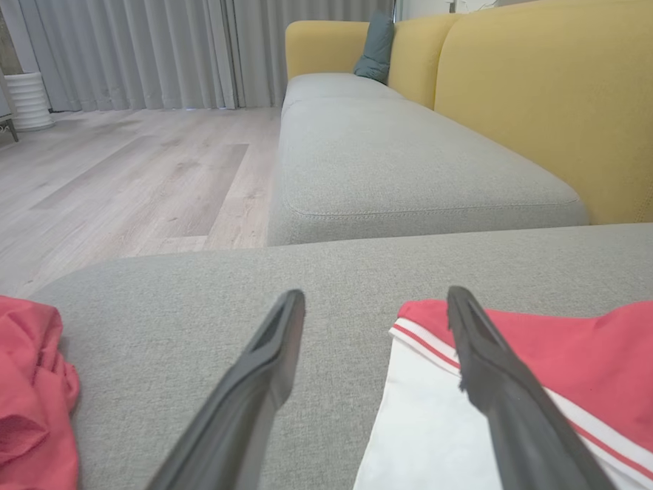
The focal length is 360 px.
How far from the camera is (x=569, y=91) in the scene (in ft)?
2.266

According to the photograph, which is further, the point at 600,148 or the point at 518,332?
the point at 600,148

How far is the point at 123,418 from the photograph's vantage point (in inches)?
8.36

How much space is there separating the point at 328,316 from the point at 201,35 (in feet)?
11.957

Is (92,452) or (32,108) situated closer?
(92,452)

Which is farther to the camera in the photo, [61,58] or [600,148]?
[61,58]

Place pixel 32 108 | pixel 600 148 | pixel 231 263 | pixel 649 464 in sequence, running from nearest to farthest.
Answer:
pixel 649 464
pixel 231 263
pixel 600 148
pixel 32 108

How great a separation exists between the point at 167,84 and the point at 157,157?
1.687 m

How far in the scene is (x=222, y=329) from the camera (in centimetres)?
27.4

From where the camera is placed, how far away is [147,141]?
2.408 metres

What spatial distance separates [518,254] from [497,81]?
2.745 ft

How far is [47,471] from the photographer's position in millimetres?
177

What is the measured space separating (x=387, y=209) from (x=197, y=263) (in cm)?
29.8

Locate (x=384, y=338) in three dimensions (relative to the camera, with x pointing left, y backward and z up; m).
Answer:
(-0.041, -0.246, -0.065)

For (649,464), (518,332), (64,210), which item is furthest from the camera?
(64,210)

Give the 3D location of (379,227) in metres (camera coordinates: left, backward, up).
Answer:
(-0.083, -0.555, 0.027)

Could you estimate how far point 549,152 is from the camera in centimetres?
75.1

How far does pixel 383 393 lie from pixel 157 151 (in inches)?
91.33

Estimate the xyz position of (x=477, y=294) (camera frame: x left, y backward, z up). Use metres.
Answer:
(-0.123, -0.280, -0.041)

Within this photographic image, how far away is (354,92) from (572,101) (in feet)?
3.555

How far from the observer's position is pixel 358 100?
133.8cm

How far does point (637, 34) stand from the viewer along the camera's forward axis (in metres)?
0.534

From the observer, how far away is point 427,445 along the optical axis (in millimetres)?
173
